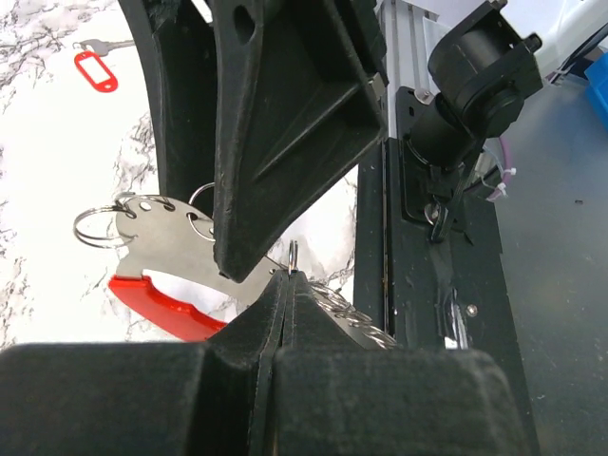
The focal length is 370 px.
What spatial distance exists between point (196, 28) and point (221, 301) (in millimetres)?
189

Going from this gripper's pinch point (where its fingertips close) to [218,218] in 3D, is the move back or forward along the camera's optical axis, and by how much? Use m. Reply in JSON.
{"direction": "back", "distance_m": 0.026}

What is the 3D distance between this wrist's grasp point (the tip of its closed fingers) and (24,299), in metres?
0.200

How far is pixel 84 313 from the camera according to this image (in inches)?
9.67

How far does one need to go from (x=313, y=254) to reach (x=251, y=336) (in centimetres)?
23.8

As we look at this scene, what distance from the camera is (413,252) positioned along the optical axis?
0.353 metres

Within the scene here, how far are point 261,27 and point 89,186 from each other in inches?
9.81

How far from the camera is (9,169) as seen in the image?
0.277 m

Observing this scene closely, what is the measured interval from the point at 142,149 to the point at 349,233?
0.195 meters

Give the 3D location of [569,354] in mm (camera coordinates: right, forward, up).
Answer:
(246, 344, -114)

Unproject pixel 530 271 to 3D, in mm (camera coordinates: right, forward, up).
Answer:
(232, 382, -40)

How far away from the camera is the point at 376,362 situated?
1.28 inches

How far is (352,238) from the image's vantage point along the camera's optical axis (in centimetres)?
33.9

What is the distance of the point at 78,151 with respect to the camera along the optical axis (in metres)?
0.301

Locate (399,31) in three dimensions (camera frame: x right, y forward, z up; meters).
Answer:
(0.137, 0.543, 0.295)

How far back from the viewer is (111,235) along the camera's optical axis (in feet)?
0.907

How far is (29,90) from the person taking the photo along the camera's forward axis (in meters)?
0.315

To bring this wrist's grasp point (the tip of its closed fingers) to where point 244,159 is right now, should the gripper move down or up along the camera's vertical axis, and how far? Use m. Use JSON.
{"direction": "up", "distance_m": 0.042}

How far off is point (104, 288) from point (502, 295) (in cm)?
34.3

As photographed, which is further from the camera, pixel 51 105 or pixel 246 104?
pixel 51 105

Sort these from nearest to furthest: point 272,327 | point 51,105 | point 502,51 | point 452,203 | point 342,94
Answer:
point 272,327 → point 342,94 → point 502,51 → point 51,105 → point 452,203

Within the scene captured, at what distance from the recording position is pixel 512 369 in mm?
318

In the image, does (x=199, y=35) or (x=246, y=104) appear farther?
(x=199, y=35)

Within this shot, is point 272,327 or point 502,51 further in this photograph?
point 502,51

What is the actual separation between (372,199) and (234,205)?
10.88 inches

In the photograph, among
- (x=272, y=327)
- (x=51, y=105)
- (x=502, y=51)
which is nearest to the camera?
(x=272, y=327)

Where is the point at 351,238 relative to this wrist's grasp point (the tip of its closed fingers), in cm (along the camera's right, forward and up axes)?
(4.8, 19.0, 1.3)
